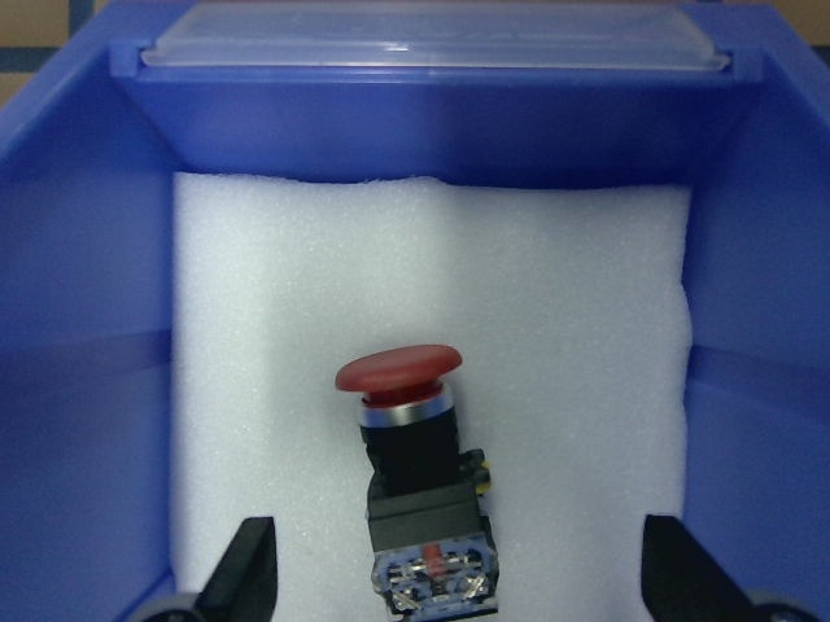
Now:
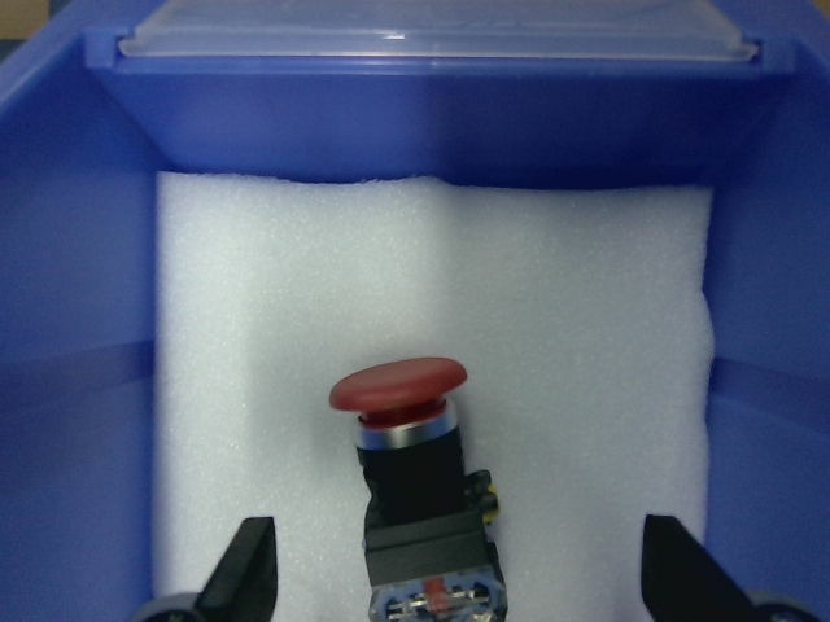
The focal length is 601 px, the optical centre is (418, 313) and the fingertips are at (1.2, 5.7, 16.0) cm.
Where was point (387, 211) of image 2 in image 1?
[388, 210]
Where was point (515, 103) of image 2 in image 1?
[507, 109]
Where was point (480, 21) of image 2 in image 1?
[476, 33]
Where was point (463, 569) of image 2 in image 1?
[458, 536]
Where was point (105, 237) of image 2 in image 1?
[128, 233]
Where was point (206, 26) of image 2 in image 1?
[221, 39]
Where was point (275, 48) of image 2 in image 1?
[285, 59]
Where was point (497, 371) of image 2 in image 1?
[490, 357]
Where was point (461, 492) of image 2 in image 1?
[457, 468]
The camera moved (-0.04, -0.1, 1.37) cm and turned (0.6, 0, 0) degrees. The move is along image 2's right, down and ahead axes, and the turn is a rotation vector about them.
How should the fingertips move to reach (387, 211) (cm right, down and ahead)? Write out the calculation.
In image 1: (388, 210)
Lens distortion: small
Without the rotation = (388, 210) rotated by (-0.6, 0, 0) degrees = (388, 216)
Shift in y = 216 - 211 = 5 px, too small to triangulate
Depth: about 18.4 cm
Right of the camera = (x - centre x) * depth / focal length = (387 - 418) * 18.4 / 601 = -0.9 cm
Down from the camera = (y - centre y) * depth / focal length = (211 - 313) * 18.4 / 601 = -3.1 cm
Offset = (right, down, depth) - fingertips = (-0.9, -3.1, 18.4) - (1.2, 5.7, 16.0) = (-2.1, -8.8, 2.4) cm
Between the fingers? no
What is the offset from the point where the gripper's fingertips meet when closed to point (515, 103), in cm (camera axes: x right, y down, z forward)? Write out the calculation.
In image 1: (507, 109)
Lens distortion: small
Without the rotation = (507, 109) rotated by (-0.6, 0, 0) degrees = (507, 116)
Shift in y = 116 - 103 = 13 px
Pixels from centre = 116 - 313 = -197 px
Depth = (focal length * move down - pixels from centre * move ahead) / shift = (601 * (-0.1) - (-197) * 1.37) / 13 = (-60.1 - (-269.89)) / 13 = 209.79 / 13 = 16.1 cm
Right of the camera = (x - centre x) * depth / focal length = (515 - 418) * 16.1 / 601 = 2.6 cm
Down from the camera = (y - centre y) * depth / focal length = (103 - 313) * 16.1 / 601 = -5.6 cm
Offset = (right, down, depth) - fingertips = (2.6, -5.6, 16.1) - (1.2, 5.7, 16.0) = (1.4, -11.3, 0.1) cm
Between the fingers? no
